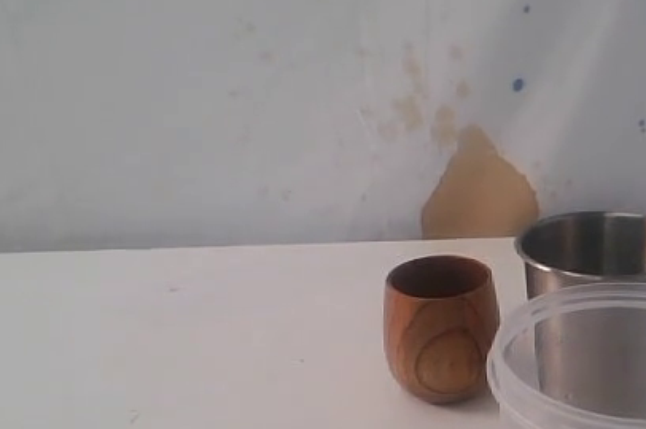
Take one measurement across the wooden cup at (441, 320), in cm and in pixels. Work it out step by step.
Real span ≈ 9.2 cm
Edges: (441, 256), (441, 402)
Span in the image = 402 - 256 = 146 px
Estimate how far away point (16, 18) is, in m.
0.691
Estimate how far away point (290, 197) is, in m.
0.754
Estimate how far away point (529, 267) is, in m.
0.382
